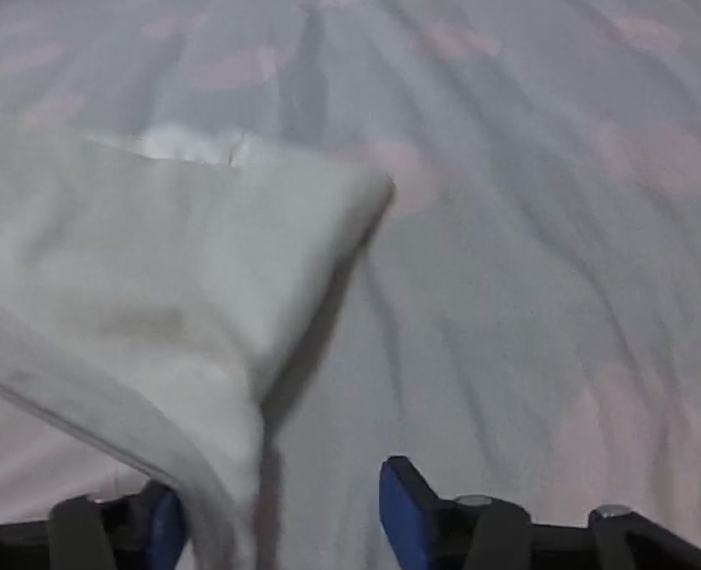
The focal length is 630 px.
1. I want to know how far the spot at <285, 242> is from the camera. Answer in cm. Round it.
25 cm
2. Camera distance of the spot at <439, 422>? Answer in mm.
188 mm
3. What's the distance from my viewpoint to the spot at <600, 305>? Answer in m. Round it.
0.22 m
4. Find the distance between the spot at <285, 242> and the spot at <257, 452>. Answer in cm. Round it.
10 cm
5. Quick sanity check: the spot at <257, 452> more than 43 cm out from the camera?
no
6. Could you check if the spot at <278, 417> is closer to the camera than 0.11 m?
no
